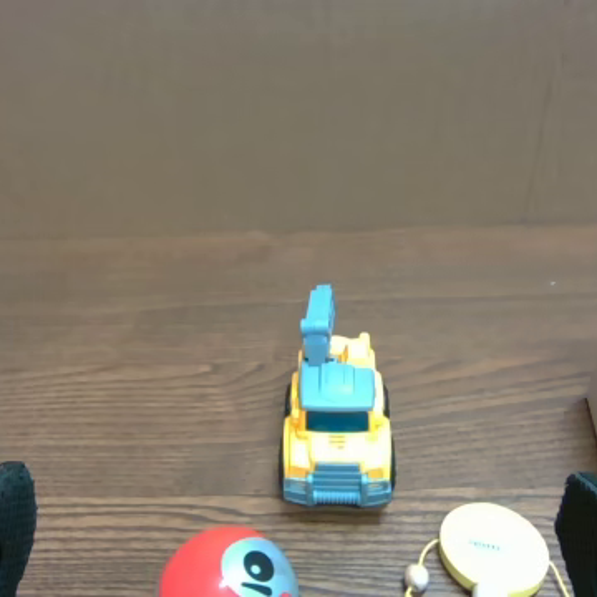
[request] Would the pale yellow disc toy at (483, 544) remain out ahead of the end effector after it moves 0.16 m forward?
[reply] No
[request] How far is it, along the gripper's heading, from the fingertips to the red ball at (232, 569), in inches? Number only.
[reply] 2.6
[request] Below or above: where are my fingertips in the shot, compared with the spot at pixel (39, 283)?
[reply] Below
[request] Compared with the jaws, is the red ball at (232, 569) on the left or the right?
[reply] left
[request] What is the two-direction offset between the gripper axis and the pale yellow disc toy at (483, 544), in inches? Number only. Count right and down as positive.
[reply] (3.5, 5.9)
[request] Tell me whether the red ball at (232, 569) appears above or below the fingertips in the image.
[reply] Below
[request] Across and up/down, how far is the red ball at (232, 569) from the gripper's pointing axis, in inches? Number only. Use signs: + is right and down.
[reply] (-1.0, 4.3)
